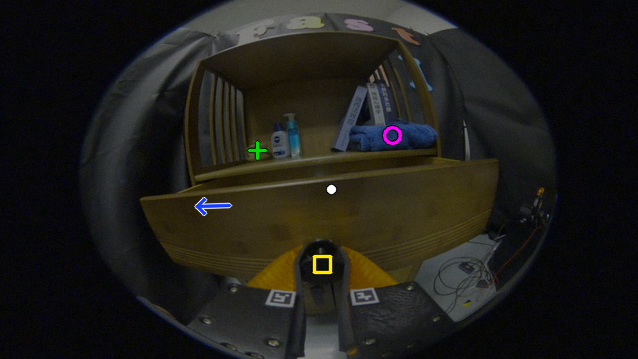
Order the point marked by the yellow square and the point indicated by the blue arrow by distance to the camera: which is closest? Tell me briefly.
the point marked by the yellow square

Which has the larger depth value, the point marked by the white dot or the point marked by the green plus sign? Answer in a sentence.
The point marked by the green plus sign is further away.

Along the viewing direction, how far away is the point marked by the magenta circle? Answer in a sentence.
The depth is 285 mm.

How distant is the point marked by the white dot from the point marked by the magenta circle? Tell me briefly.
Best guess: 234 mm.

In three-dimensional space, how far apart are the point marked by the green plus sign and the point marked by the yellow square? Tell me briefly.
Best guess: 528 mm.

